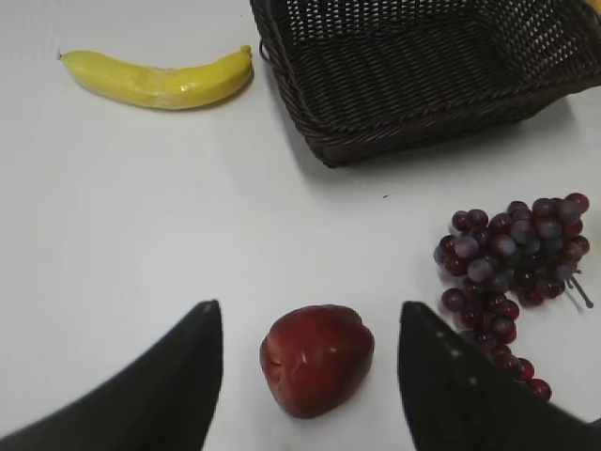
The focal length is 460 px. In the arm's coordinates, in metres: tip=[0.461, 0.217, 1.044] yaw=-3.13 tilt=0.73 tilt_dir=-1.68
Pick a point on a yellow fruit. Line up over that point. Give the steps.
Yellow fruit: at (124, 82)
Spot straight below the gripper: (273, 371)
Offset right in the image ≈ -0.147 m
Offset up in the image ≈ 0.259 m
Image right, in the arm's axes = (cos(yaw), sin(yaw)) = (cos(-3.13), sin(-3.13)) = (-1.000, -0.012)
Image up, in the arm's axes = (-sin(yaw), cos(yaw)) = (0.012, -1.000)
Move = offset right × image right + offset up × image up = -0.147 × (-1.000, -0.012) + 0.259 × (0.012, -1.000) = (0.150, -0.257) m
New position = tip + move = (0.461, 0.217) + (0.150, -0.257) = (0.611, -0.040) m
Length of the move = √(0.150² + (-0.257)²) = 0.298 m
Lined up before moving (within 0.02 m)? 0.298 ≥ 0.02, so no
